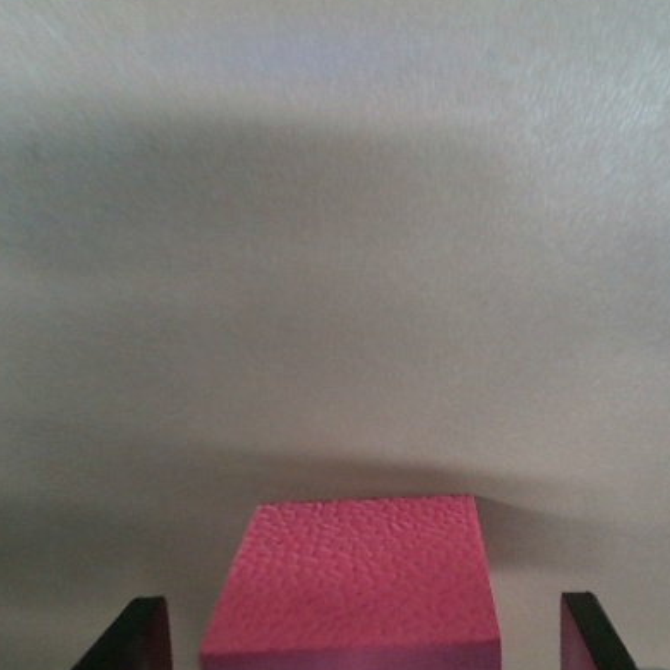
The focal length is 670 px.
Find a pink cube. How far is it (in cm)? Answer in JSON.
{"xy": [351, 658], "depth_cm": 13.1}
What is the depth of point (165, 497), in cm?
18.3
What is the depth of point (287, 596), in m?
0.146
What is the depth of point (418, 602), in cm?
14.3
